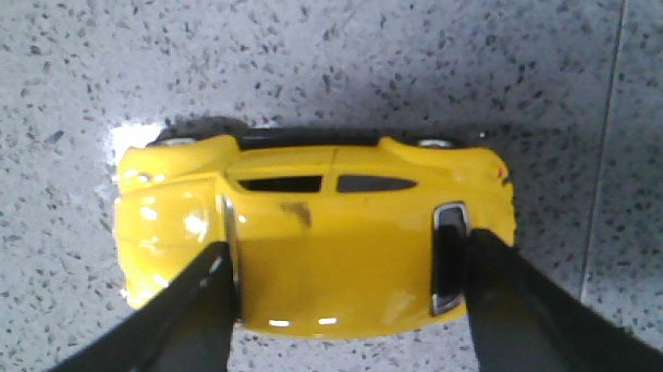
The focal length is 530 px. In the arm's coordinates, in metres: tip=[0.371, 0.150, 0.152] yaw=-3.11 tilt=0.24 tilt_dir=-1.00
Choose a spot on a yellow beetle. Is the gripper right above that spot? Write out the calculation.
Yellow beetle: at (344, 235)
Spot straight below the gripper: (358, 276)
Error right in the image ≈ -0.003 m
Error up in the image ≈ 0.009 m
Image right, in the arm's axes = (cos(yaw), sin(yaw)) = (cos(-3.11), sin(-3.11)) = (-1.000, -0.032)
Image up, in the arm's axes = (-sin(yaw), cos(yaw)) = (0.032, -1.000)
Move = error right × image right + error up × image up = -0.003 × (-1.000, -0.032) + 0.009 × (0.032, -1.000) = (0.003, -0.009) m
Goal = tip + move = (0.371, 0.150) + (0.003, -0.009) = (0.374, 0.141) m
Distance to move = √(0.003² + (-0.009)²) = 0.009 m
Lined up (within 0.02 m)? 0.009 < 0.02, so yes
